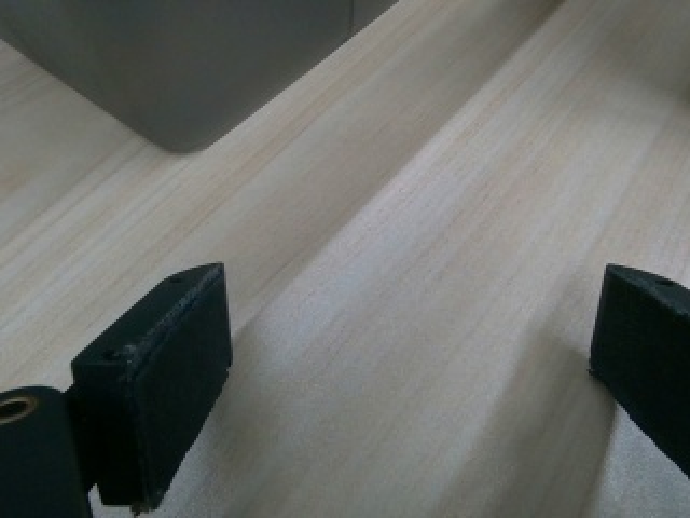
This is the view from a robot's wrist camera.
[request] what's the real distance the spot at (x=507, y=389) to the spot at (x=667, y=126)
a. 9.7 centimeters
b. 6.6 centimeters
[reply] a
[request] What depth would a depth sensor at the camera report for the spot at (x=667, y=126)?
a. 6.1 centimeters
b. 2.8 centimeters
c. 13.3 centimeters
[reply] c
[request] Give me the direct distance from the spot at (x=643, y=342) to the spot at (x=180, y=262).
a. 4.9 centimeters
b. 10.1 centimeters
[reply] b
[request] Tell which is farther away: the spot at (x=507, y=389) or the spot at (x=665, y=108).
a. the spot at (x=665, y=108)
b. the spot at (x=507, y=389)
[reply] a
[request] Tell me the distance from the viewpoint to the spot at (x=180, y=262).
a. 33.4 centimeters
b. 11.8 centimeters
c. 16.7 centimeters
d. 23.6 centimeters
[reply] b
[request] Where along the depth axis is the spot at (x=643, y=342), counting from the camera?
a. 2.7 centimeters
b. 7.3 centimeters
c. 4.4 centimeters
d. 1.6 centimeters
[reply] b
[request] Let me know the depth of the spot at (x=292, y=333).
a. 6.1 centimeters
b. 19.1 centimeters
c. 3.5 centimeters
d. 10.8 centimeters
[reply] d
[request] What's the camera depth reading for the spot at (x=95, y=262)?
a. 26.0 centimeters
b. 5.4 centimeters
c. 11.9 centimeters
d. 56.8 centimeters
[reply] c
